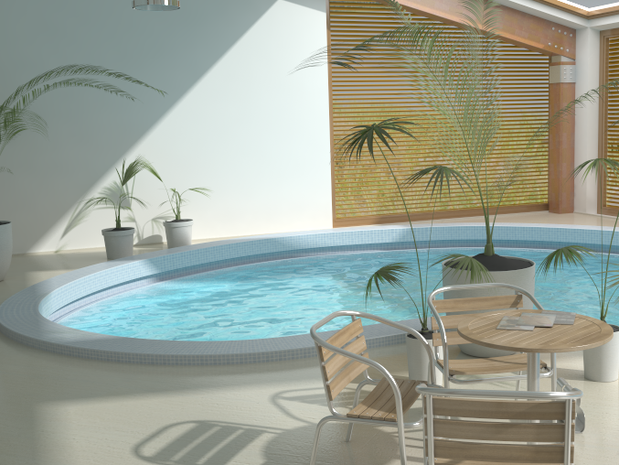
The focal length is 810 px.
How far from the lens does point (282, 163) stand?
12.2 metres

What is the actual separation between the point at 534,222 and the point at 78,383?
877 centimetres

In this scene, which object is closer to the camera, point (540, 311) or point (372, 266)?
point (540, 311)

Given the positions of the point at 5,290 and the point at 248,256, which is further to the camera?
the point at 248,256

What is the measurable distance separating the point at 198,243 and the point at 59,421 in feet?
20.7

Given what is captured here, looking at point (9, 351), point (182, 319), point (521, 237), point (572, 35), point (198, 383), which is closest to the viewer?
point (198, 383)

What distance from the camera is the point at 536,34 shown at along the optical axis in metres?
13.0

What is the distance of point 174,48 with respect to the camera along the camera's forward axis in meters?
11.4

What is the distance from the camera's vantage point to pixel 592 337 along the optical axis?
3.48 meters

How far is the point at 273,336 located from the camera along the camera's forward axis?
24.4 feet

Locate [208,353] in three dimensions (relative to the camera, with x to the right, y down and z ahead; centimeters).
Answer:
(-71, 85, 577)

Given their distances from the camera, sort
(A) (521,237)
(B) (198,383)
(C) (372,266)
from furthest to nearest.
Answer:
(A) (521,237) → (C) (372,266) → (B) (198,383)

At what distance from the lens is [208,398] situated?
5070 mm

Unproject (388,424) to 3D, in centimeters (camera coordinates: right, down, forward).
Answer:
(35, 85, 359)

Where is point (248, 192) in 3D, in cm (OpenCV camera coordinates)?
(-90, -59, 1204)

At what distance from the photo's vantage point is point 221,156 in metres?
11.8

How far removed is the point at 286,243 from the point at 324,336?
5.44 meters

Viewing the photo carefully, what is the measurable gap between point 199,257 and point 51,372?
4929 mm

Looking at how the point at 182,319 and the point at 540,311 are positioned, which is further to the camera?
the point at 182,319

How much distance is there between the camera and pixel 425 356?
16.4 feet

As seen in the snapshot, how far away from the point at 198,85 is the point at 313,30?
1917mm

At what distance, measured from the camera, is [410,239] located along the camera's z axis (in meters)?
11.9

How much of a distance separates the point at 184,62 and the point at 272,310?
4.63 m
